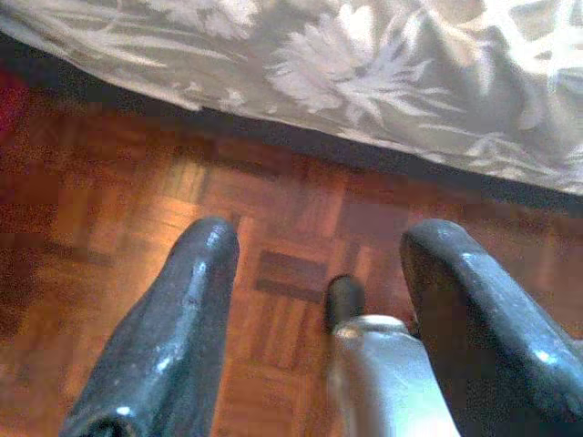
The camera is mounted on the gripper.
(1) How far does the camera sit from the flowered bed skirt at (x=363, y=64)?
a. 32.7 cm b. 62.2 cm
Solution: a
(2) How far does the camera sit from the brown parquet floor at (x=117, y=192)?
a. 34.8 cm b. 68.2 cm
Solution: b
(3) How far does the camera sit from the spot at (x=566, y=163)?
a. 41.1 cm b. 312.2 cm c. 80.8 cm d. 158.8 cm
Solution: a
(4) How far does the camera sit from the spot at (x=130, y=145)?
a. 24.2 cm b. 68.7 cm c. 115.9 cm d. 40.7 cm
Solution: b
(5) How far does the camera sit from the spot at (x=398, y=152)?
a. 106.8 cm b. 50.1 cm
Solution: b
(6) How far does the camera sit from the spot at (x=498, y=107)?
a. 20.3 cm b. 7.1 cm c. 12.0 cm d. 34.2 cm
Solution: d
